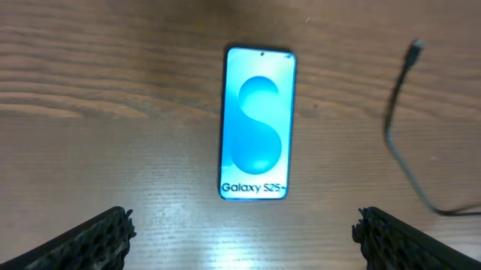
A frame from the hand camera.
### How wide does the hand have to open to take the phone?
I'd put it at 7.4 cm.

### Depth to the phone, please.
I'd estimate 24.9 cm.

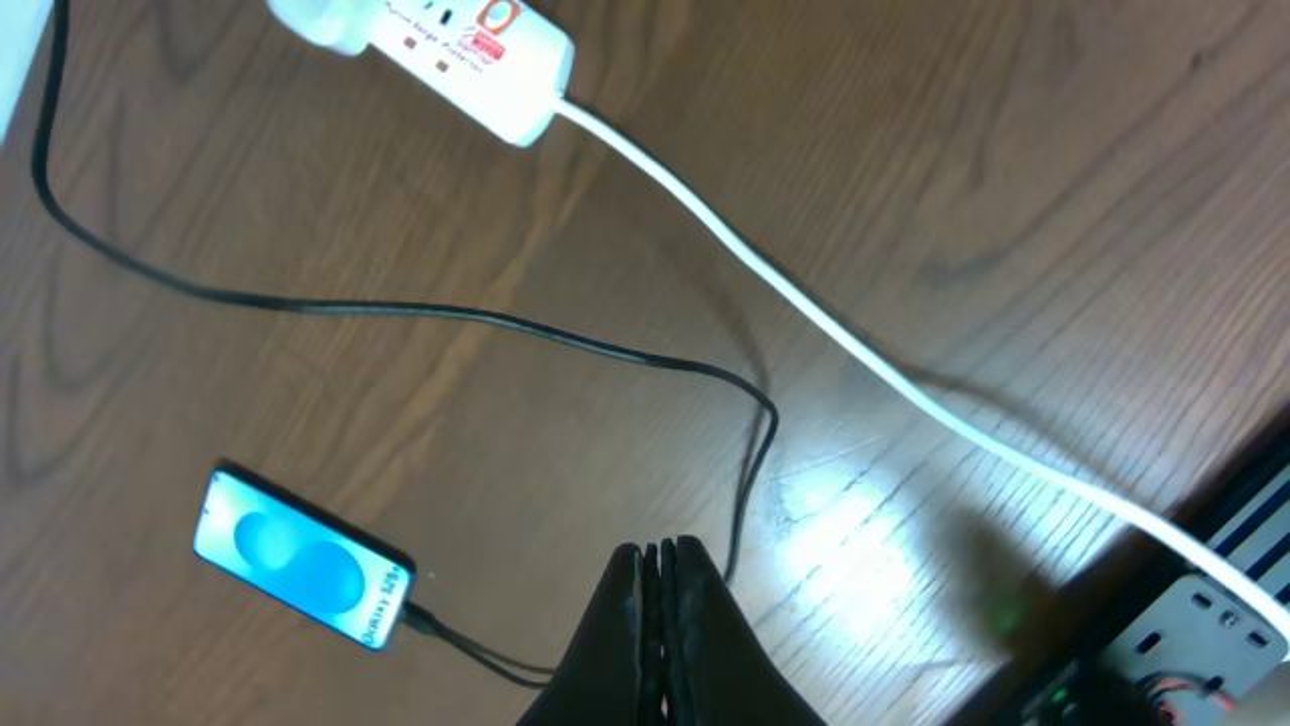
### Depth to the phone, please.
I'd estimate 45.1 cm.

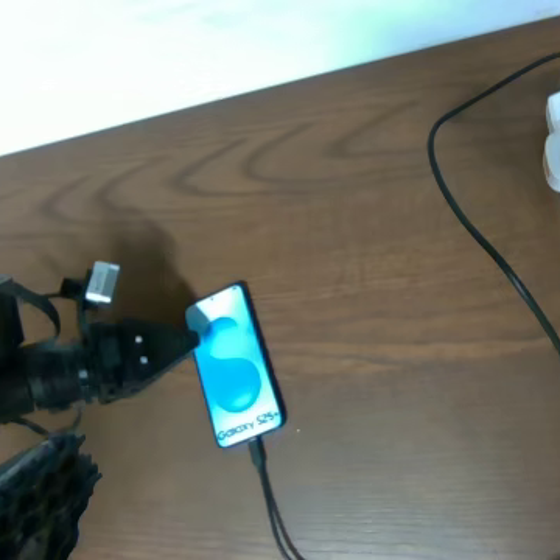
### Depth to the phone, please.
I'd estimate 50.7 cm.

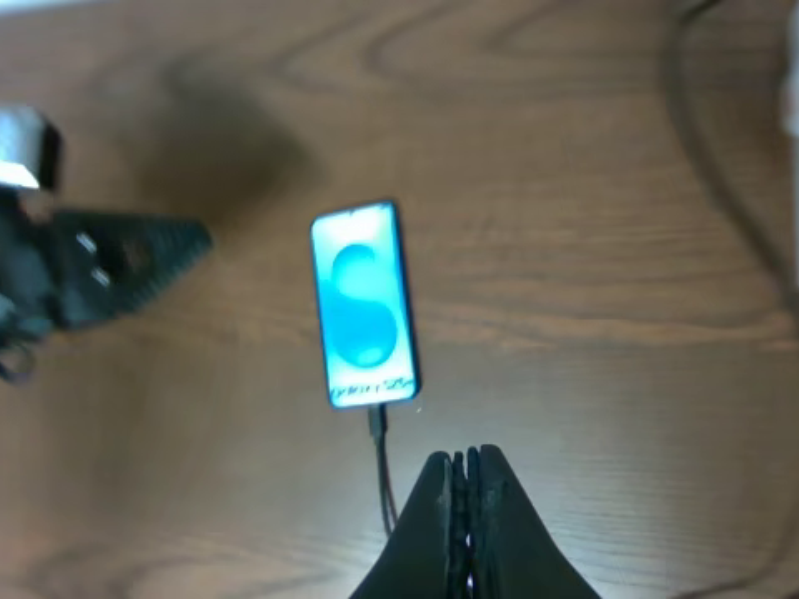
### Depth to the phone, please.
I'd estimate 43.5 cm.

